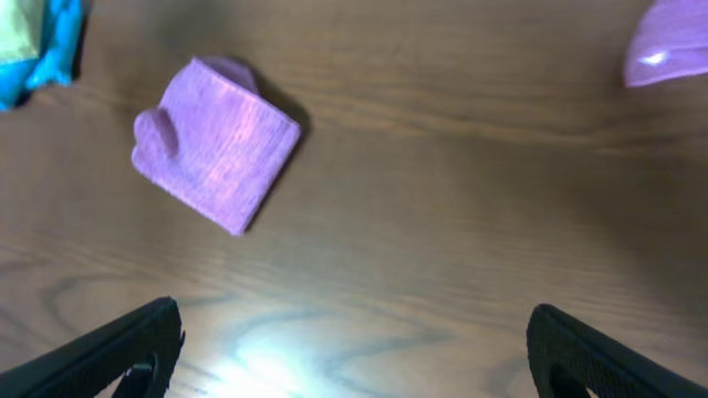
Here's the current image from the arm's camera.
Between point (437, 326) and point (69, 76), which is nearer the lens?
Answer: point (437, 326)
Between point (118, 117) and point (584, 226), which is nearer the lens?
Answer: point (584, 226)
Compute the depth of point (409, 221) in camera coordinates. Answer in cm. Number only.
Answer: 33.6
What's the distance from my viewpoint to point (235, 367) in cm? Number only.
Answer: 32.6
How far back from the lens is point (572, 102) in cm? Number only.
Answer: 34.1
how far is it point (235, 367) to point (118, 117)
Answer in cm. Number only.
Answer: 31.3
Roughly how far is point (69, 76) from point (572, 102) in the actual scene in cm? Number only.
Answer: 56.6
